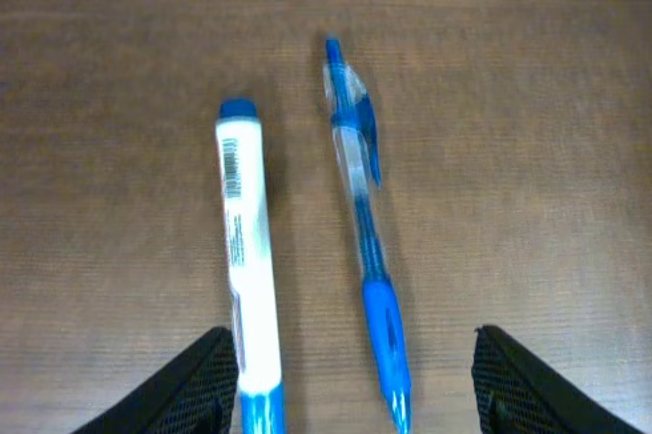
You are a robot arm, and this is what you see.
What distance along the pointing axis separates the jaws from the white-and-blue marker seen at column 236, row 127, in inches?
Around 2.9 inches
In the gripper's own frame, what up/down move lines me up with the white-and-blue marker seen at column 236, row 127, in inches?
Up by 1.1 inches
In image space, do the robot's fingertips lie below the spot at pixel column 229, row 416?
No
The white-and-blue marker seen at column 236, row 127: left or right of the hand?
Left
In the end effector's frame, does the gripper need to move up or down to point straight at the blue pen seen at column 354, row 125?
Up
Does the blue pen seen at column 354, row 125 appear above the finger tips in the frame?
Yes
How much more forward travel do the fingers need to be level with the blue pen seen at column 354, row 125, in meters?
Around 0.080 meters
